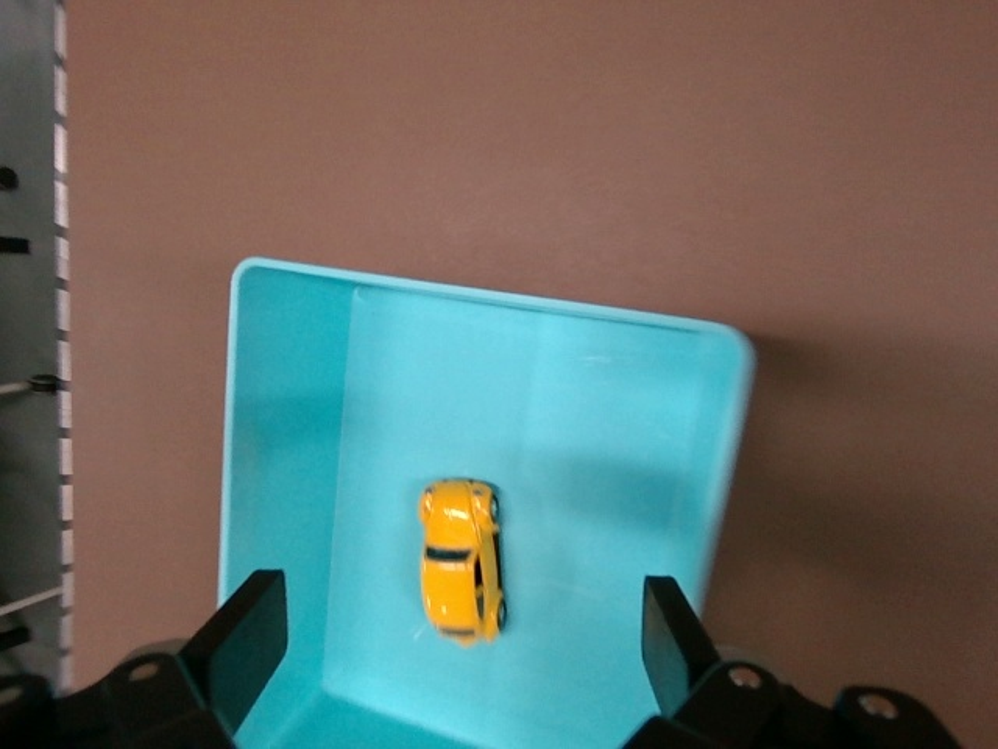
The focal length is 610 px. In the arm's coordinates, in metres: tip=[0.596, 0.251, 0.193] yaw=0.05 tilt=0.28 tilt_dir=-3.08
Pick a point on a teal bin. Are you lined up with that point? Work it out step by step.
Teal bin: at (376, 386)
Spot straight below the gripper: (581, 453)
Error right in the picture ≈ -0.132 m
Error up in the picture ≈ 0.040 m
Picture right, in the arm's axes = (cos(yaw), sin(yaw)) = (cos(0.05), sin(0.05)) = (0.999, 0.050)
Picture up, in the arm's axes = (-sin(yaw), cos(yaw)) = (-0.050, 0.999)
Move = error right × picture right + error up × picture up = -0.132 × (0.999, 0.050) + 0.040 × (-0.050, 0.999) = (-0.134, 0.033) m
New position = tip + move = (0.596, 0.251) + (-0.134, 0.033) = (0.462, 0.284) m
Length of the move = √((-0.134)² + 0.033²) = 0.138 m
Lined up (within 0.02 m)? 0.138 ≥ 0.02, so no
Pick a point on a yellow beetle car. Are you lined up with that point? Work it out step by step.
Yellow beetle car: at (459, 507)
Spot straight below the gripper: (581, 453)
Error right in the picture ≈ -0.071 m
Error up in the picture ≈ -0.032 m
Picture right, in the arm's axes = (cos(yaw), sin(yaw)) = (cos(0.05), sin(0.05)) = (0.999, 0.050)
Picture up, in the arm's axes = (-sin(yaw), cos(yaw)) = (-0.050, 0.999)
Move = error right × picture right + error up × picture up = -0.071 × (0.999, 0.050) + (-0.032) × (-0.050, 0.999) = (-0.069, -0.036) m
New position = tip + move = (0.596, 0.251) + (-0.069, -0.036) = (0.527, 0.215) m
Length of the move = √((-0.069)² + (-0.036)²) = 0.078 m
Lined up (within 0.02 m)? 0.078 ≥ 0.02, so no
